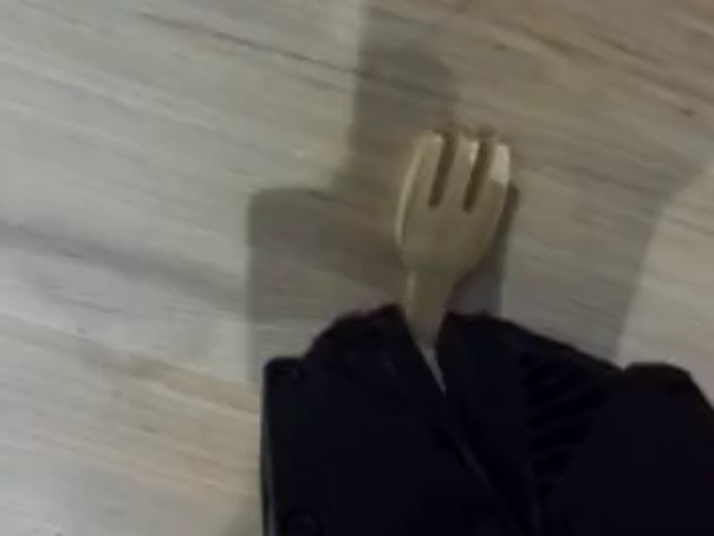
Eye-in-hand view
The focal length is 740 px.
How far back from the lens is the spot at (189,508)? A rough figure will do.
Approximately 9 in.

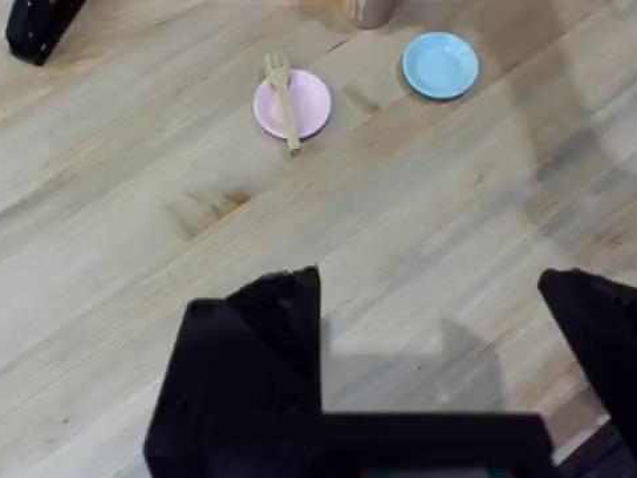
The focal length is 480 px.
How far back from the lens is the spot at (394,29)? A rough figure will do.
Approximately 21 in.

